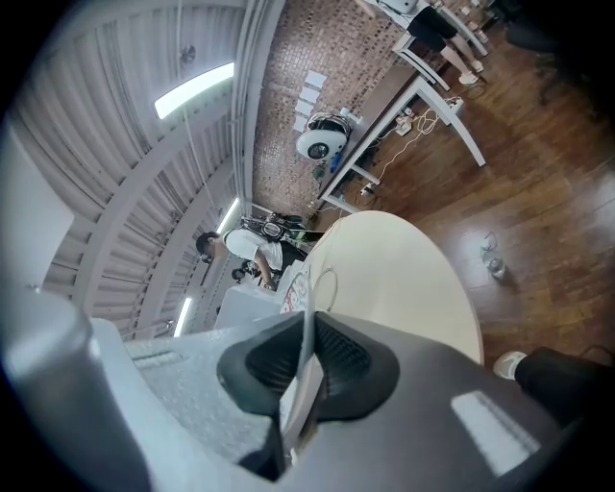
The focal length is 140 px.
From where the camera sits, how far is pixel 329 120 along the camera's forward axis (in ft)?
3.29

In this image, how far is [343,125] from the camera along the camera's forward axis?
1.01m

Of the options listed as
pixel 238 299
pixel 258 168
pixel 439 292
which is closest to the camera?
pixel 439 292

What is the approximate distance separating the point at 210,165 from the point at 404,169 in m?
3.37

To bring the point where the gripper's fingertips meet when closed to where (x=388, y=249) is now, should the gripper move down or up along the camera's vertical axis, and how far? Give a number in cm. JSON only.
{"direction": "up", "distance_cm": 4.0}

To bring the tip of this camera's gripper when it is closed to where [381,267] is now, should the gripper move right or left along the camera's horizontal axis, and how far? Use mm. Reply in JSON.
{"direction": "right", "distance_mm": 144}

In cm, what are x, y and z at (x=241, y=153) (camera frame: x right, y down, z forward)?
(-159.0, -205.7, 284.2)

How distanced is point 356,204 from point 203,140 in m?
2.83

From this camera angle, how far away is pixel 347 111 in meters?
0.83

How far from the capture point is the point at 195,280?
11.164 ft

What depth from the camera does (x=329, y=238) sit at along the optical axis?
613mm

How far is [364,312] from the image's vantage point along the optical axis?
0.844 feet

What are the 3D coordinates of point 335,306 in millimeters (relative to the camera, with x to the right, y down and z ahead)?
(65, 165, 359)

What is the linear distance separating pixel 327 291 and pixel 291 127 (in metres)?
2.96

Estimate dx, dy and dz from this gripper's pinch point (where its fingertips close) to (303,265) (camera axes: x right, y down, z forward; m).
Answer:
(-0.032, 0.060, 0.609)

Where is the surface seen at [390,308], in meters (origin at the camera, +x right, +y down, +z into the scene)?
(0.128, 0.106, 0.206)

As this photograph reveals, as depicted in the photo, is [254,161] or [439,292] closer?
[439,292]

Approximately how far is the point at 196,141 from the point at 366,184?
283.1 centimetres

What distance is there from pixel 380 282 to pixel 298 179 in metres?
3.57

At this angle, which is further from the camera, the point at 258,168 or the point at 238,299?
the point at 258,168

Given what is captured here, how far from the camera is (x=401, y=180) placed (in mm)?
1282

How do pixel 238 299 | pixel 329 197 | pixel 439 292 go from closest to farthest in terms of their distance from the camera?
1. pixel 439 292
2. pixel 238 299
3. pixel 329 197

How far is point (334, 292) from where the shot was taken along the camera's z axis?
0.39 m

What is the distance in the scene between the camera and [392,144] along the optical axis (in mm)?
1592

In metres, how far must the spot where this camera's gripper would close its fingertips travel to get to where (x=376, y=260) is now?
0.23

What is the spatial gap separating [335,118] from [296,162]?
2.18m

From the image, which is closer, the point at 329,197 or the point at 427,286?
the point at 427,286
